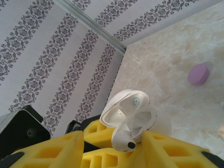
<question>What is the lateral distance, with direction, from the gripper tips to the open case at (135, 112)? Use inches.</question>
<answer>About 0.7 inches right, I think.</answer>
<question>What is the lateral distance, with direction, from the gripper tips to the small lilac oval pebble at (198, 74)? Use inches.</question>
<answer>About 9.1 inches right, I think.</answer>
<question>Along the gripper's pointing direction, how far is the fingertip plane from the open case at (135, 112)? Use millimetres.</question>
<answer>About 19 millimetres, forward only.</answer>
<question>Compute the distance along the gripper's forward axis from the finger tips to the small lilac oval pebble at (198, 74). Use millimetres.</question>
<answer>Still 272 millimetres.</answer>
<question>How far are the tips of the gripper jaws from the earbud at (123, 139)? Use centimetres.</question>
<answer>I'd put it at 0.9 centimetres.</answer>
